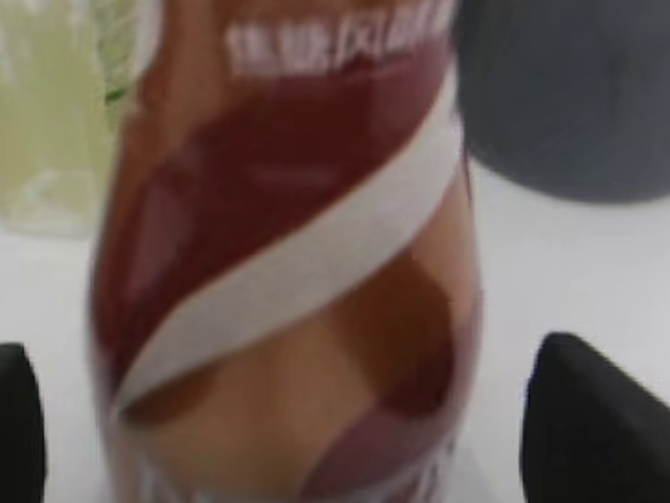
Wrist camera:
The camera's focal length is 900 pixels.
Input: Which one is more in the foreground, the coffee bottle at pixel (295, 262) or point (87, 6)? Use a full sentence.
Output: The nearer to the camera, of the coffee bottle at pixel (295, 262) and point (87, 6), is the coffee bottle at pixel (295, 262).
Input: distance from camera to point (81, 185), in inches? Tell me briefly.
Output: Measured from the camera, point (81, 185) is 8.4 inches away.
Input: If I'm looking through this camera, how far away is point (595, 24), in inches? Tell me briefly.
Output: From the lens, point (595, 24) is about 8.2 inches away.
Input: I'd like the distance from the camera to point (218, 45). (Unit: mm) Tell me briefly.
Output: Point (218, 45) is at a depth of 81 millimeters.
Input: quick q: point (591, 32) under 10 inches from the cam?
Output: Yep.
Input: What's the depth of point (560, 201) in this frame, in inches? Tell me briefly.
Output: The range from the camera to point (560, 201) is 9.6 inches.
